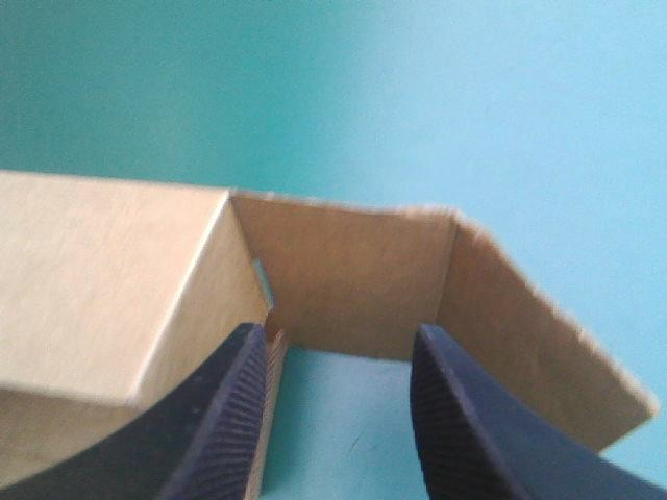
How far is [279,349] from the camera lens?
0.365 m

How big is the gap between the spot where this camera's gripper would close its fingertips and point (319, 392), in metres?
0.260

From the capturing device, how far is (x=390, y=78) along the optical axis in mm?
452

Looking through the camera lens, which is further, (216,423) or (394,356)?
(394,356)

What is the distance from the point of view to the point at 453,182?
408 mm

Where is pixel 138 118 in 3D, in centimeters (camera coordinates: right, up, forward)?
(-17.8, 9.9, 47.4)

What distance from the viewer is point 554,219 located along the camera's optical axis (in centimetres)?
38.5

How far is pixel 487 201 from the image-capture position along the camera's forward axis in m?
0.397

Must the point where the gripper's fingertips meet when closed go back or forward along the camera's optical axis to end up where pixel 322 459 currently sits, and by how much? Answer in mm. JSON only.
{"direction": "forward", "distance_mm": 230}

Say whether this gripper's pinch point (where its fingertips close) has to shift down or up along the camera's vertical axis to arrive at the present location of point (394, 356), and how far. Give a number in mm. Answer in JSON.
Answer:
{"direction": "down", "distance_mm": 61}

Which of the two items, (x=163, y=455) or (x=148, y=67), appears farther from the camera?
(x=148, y=67)

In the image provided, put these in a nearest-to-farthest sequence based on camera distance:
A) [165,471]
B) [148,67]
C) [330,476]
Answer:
[165,471] → [330,476] → [148,67]

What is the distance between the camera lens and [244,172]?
44.0cm

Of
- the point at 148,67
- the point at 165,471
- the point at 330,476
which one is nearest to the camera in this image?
the point at 165,471

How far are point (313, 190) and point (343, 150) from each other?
4.3 cm

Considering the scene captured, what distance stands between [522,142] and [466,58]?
9.2 centimetres

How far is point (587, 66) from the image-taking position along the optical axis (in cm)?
42.8

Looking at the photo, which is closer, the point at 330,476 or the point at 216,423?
the point at 216,423

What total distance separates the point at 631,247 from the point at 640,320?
52 millimetres

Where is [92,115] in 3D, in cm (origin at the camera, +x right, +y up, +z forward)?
(-22.3, 10.3, 48.2)

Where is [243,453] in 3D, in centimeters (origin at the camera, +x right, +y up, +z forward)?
(-1.7, -4.4, 10.1)

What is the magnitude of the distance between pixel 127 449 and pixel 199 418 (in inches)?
0.46

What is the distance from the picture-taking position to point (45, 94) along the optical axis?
0.499 meters

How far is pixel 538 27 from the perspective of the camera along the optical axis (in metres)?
0.445

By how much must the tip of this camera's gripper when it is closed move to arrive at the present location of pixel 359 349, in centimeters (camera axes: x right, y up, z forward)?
(1.8, -5.6, 24.6)

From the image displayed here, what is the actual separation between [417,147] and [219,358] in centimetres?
35.1
